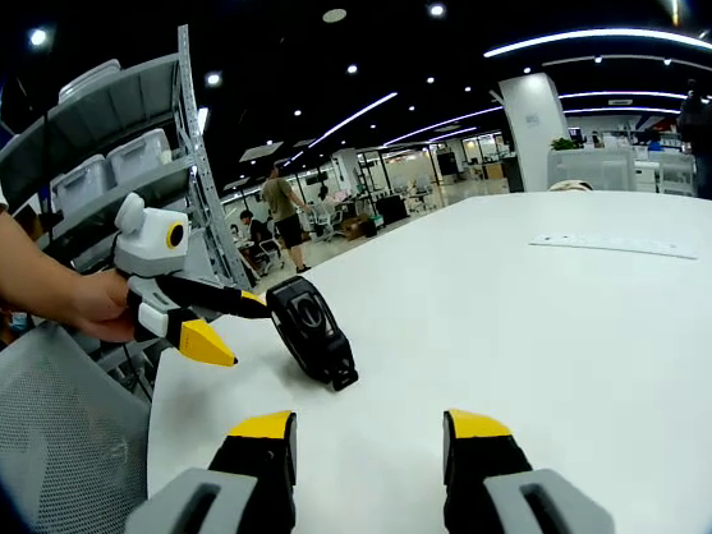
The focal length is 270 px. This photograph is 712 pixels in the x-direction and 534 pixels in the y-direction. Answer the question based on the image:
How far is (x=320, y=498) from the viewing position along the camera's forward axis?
4.44 inches

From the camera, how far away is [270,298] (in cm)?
23.8

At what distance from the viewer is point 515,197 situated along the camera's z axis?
79.8cm

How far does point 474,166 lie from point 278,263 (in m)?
4.410

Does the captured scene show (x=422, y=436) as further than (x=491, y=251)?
No

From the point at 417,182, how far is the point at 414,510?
5.450 meters

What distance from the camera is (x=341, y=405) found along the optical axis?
18.9cm

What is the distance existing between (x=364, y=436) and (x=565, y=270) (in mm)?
295

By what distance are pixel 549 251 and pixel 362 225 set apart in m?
4.370

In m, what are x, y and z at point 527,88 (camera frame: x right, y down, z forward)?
(3.030, -3.361, 3.405)

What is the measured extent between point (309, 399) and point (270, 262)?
461.0cm

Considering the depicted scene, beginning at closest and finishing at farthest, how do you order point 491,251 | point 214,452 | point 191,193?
point 214,452 < point 491,251 < point 191,193

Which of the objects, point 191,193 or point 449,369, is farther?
point 191,193

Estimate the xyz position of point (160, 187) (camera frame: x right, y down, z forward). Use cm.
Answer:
(-81.2, -34.4, 87.4)

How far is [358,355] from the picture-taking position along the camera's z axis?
24.8 centimetres

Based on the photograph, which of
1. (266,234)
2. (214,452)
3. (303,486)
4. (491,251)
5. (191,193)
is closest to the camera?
(303,486)

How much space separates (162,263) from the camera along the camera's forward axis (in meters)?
0.221

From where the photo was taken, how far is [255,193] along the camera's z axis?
5.515 meters

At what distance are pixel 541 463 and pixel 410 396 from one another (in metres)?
0.106

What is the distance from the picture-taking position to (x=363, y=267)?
1.698ft

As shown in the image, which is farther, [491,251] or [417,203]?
[417,203]

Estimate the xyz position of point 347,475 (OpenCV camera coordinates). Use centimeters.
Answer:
(-0.7, 12.4, 12.6)

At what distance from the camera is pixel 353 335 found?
289 mm
